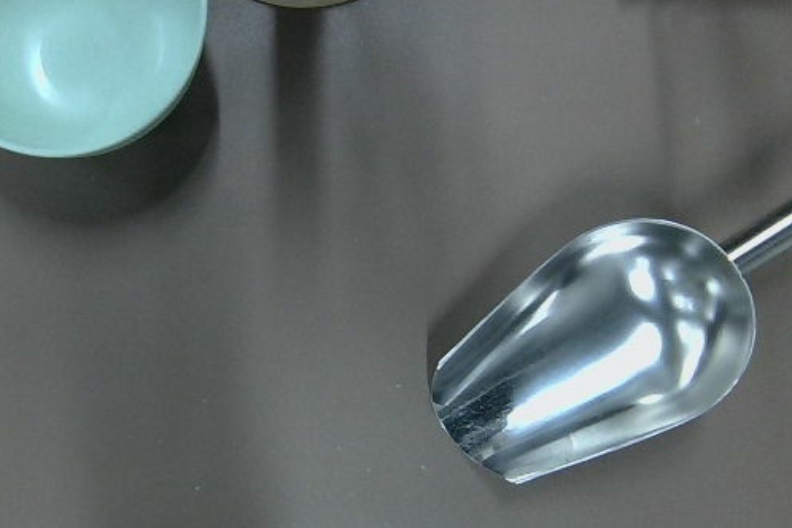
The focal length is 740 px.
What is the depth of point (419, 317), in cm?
37.4
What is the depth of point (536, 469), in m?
0.35
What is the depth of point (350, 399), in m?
0.37
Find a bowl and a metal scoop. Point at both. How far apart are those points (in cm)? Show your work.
Bowl: pixel (58, 31), depth ≈ 37.5 cm
Metal scoop: pixel (598, 347), depth ≈ 34.7 cm
Offset in the image plane ≈ 30.9 cm
Depth offset = 37.5 - 34.7 = 2.8 cm
Total distance = sqrt(offset in the image plane^2 + depth offset^2) = sqrt(30.9^2 + 2.8^2) = 31.0 cm
